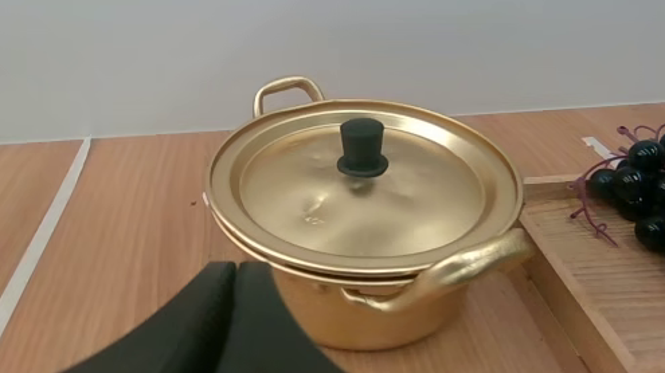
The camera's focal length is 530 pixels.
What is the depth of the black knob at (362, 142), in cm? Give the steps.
True size: about 3.2 cm
Opposite edges: (362, 118), (362, 177)
Apparent size = 177 - 118 = 59 px
Distance from the camera = focal length * true size / apparent size = 530 * 3.2 / 59 = 28.7 cm
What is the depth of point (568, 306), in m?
0.274
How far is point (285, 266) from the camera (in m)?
0.234
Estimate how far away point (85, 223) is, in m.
0.378
